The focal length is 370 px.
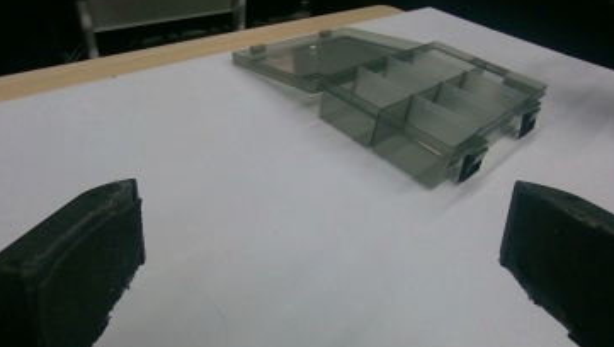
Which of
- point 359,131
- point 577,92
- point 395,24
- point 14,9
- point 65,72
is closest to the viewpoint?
point 359,131

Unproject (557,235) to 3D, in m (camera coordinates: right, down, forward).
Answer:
(0.052, 0.013, 0.079)

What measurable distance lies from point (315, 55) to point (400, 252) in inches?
11.56

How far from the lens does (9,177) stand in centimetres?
24.4

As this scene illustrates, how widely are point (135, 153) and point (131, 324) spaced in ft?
0.461

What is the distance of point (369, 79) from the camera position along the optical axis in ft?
1.143

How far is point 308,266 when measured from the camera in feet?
0.739

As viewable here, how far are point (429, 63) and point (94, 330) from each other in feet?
1.336

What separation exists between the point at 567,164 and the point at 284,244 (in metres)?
0.282

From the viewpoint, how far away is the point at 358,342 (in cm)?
19.4

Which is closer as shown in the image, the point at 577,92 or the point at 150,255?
the point at 150,255

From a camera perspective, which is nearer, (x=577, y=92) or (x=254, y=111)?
(x=254, y=111)

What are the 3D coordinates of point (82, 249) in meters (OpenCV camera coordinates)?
(-0.038, 0.013, 0.061)

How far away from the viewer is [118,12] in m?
1.511

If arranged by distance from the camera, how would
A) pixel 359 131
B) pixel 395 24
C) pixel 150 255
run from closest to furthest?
pixel 150 255
pixel 359 131
pixel 395 24

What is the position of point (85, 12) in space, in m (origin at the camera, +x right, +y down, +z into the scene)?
(-0.861, -0.626, 1.379)

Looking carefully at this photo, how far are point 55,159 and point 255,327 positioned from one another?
0.198 meters

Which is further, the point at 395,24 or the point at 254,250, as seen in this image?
the point at 395,24

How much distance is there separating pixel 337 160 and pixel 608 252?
0.241m

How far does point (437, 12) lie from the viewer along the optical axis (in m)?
0.681

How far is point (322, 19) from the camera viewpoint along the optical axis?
0.644m

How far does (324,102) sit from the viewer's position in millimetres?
341

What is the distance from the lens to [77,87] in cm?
34.0
